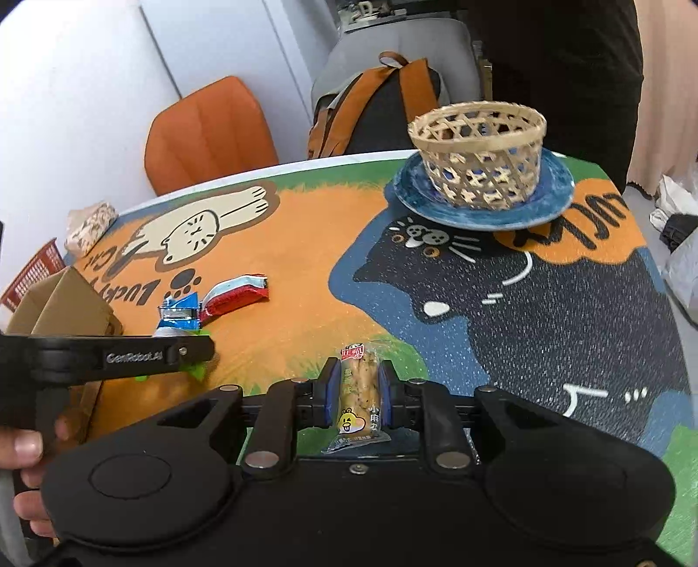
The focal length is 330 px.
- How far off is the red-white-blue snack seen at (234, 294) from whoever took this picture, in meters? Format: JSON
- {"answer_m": 0.259}
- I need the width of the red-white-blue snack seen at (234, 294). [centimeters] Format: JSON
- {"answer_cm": 2.6}
